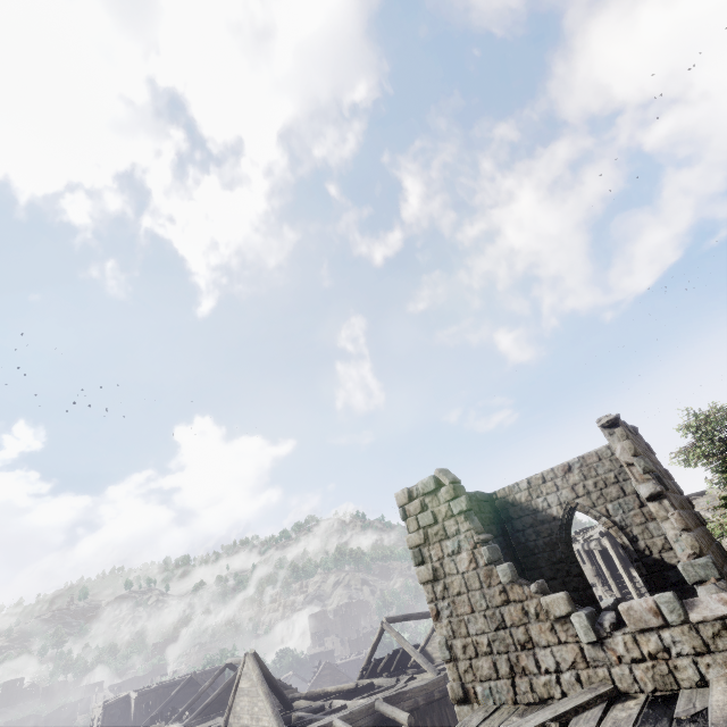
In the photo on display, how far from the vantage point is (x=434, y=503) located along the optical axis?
33.1ft

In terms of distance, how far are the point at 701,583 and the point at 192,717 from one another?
109ft

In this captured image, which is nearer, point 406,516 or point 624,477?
point 406,516

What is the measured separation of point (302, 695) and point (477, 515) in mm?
20690

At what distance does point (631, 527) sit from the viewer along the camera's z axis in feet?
37.3

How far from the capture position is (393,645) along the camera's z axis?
62875 mm

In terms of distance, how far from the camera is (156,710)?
34.2m

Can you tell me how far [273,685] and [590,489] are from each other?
20.4m

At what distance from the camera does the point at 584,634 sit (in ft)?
23.2

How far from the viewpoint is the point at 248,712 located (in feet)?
60.5

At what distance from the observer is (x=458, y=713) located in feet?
27.2

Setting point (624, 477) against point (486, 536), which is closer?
point (486, 536)

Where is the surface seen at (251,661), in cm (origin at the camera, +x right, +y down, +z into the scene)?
(-593, 1579, 1925)

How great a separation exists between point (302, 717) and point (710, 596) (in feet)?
68.3

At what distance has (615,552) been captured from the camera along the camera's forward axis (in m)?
20.9

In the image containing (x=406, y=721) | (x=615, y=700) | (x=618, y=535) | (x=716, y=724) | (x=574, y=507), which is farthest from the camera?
(x=406, y=721)

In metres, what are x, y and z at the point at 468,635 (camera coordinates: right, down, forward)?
(2.48, 6.43, 8.59)

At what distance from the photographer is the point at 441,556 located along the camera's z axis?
31.4ft

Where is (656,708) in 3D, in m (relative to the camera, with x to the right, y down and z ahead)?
(4.66, 5.50, 5.80)

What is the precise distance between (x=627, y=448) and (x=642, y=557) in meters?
5.06

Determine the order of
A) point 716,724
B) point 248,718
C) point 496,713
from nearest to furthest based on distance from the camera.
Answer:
point 716,724 → point 496,713 → point 248,718

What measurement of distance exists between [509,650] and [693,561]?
13.4ft

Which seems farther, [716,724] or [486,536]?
[486,536]
